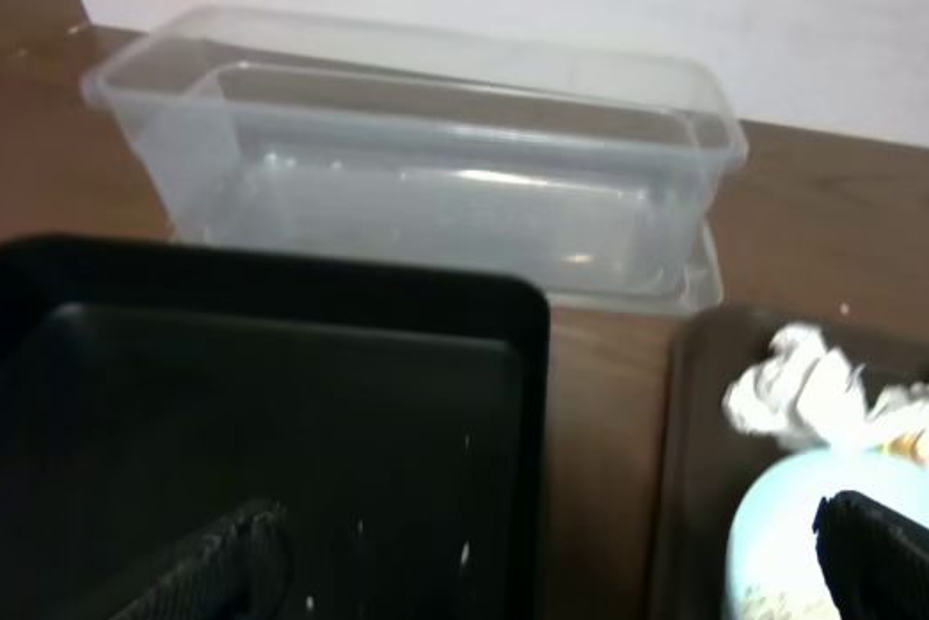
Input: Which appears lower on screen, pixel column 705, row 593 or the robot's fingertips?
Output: pixel column 705, row 593
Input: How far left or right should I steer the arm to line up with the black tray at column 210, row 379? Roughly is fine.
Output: 6 inches left
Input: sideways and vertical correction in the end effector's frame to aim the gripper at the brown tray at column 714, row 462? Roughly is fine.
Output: 3 inches right, 4 inches down
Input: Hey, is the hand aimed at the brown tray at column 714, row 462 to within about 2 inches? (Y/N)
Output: N
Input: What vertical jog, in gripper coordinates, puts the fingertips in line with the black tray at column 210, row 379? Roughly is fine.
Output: 3 inches down
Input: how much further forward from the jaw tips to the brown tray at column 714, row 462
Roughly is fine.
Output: 6 inches
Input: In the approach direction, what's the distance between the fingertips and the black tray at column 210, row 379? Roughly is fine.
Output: 6 inches
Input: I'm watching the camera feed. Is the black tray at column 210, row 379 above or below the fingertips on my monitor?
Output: above
